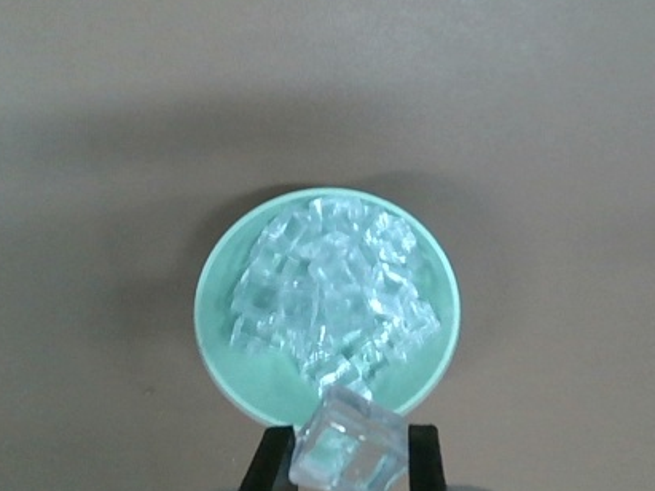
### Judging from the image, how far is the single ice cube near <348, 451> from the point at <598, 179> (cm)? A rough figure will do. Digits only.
25

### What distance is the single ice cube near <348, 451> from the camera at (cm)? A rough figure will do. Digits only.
17

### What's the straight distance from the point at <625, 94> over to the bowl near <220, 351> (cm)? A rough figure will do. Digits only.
27

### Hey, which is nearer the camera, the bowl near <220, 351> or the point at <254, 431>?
bowl near <220, 351>

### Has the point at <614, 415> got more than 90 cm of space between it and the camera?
no

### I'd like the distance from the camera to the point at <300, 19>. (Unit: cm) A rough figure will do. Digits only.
33

